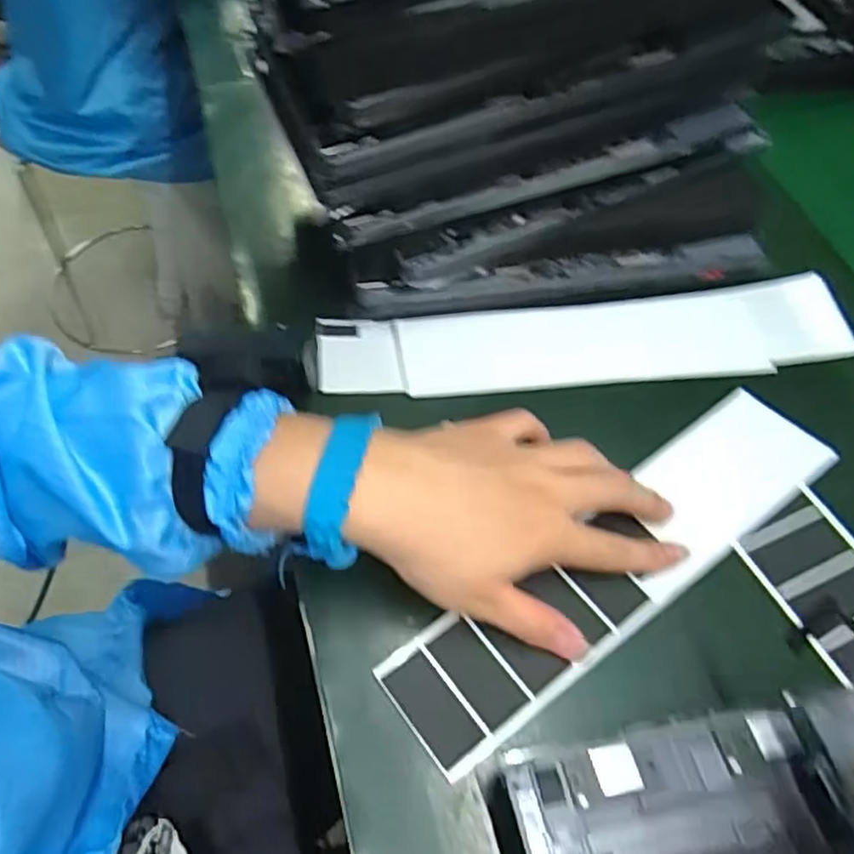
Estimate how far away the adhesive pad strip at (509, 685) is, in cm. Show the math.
Opposite edges: (410, 729), (786, 417)
Real size ≈ 24.8 cm
Size in the image = √((786 - 410)² + (729 - 417)²) = 489 px
Focal length ≈ 670 px
Depth = focal length × real size / size in the image = 670 × 24.8 / 489 = 34.0 cm
